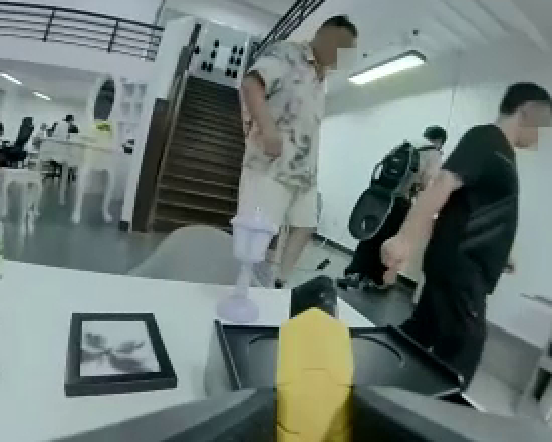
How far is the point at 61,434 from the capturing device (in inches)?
7.86

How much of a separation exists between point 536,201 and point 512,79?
3.878ft

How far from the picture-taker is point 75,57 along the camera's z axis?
5278mm

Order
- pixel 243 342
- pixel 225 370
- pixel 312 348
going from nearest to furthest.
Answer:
pixel 312 348
pixel 225 370
pixel 243 342

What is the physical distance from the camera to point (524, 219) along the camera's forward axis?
1.950 m

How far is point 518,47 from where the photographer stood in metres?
2.061

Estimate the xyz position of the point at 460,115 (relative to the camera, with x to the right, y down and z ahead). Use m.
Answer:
(1.855, -1.109, 2.678)

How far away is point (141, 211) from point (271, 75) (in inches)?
87.04

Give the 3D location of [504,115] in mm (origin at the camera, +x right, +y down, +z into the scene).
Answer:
(906, -442, 988)

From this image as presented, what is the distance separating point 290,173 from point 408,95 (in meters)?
2.829

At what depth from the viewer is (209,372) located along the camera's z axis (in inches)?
11.79

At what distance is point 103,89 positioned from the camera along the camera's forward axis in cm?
325.0

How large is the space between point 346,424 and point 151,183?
127.23 inches

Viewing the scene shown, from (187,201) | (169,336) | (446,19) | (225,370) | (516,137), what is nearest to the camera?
(225,370)

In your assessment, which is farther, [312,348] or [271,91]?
[271,91]

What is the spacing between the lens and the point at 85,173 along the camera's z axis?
8.971 ft

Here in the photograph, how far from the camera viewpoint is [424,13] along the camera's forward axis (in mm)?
2376

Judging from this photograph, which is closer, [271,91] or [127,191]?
[271,91]

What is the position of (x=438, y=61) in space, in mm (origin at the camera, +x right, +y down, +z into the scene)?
(1827, -1884, 2991)

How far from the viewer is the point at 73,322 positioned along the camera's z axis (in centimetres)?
35.5

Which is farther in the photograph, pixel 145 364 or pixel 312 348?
pixel 145 364

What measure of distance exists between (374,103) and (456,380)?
14.487ft

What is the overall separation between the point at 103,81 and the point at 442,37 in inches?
148.30
